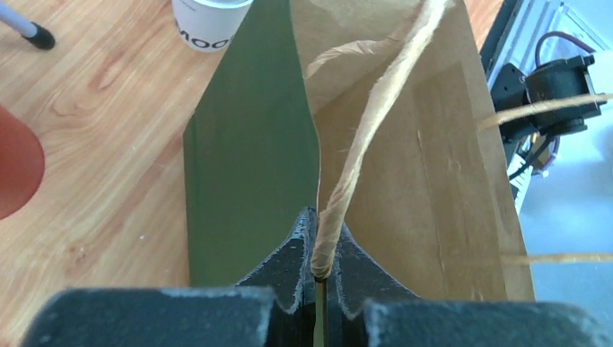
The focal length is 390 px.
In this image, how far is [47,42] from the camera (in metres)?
0.378

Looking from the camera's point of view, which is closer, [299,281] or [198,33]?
[299,281]

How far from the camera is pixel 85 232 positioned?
0.368 metres

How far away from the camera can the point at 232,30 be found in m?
0.395

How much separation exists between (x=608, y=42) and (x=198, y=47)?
740mm

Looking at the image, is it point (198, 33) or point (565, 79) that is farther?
point (565, 79)

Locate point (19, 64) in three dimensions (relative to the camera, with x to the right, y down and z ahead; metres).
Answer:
(-0.272, -0.104, 0.376)

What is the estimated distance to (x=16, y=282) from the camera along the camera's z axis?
1.127 ft

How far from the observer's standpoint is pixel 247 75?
21.0cm

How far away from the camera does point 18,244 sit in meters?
0.349

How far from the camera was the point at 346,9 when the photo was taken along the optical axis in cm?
20.5

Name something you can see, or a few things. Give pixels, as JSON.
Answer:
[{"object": "twine handle", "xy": [377, 102]}]

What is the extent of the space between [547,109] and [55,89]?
53.2 cm

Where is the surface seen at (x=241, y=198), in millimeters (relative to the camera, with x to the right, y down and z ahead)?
(-36, 14, 223)

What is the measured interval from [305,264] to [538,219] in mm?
580

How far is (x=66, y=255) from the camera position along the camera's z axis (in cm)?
35.9

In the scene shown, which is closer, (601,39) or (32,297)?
(32,297)

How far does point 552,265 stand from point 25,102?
0.676 meters
